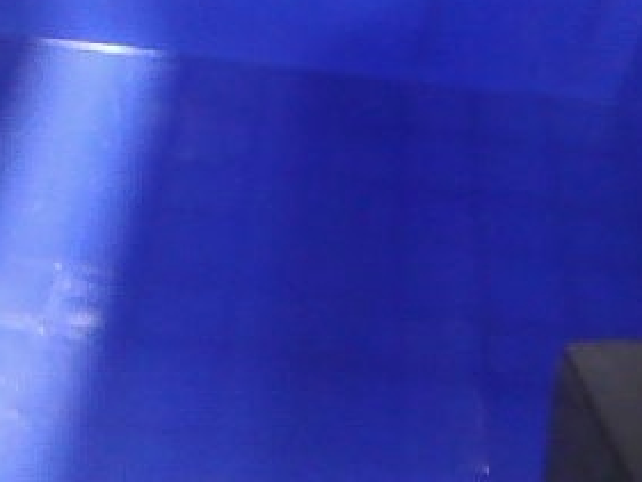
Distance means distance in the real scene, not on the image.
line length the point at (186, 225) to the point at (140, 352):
64 mm.
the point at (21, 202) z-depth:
445 mm.
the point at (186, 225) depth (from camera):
447 mm.
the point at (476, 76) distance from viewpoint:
510 mm.
